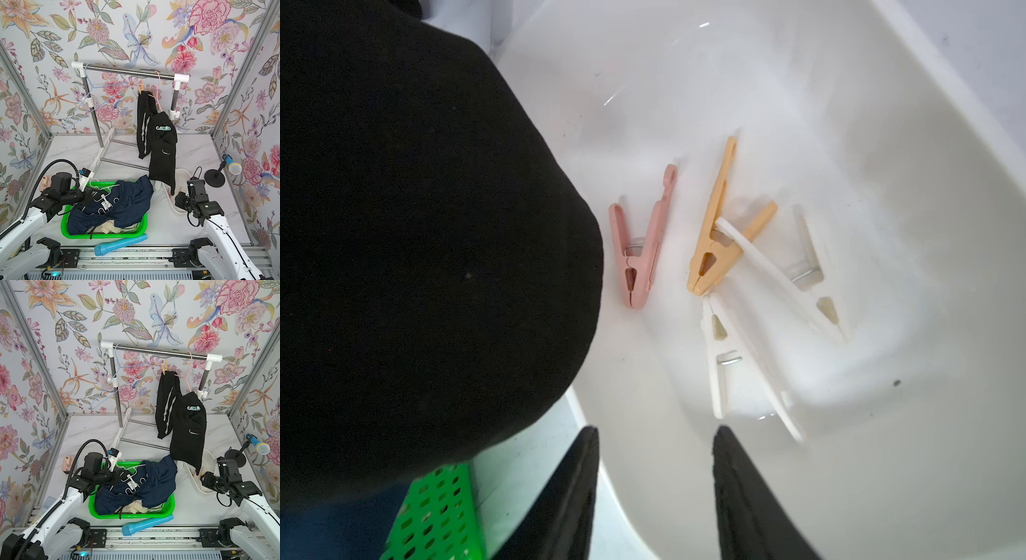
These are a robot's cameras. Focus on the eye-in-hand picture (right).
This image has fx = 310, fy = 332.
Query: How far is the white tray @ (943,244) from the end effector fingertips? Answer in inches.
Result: The white tray @ (943,244) is 5.2 in away.
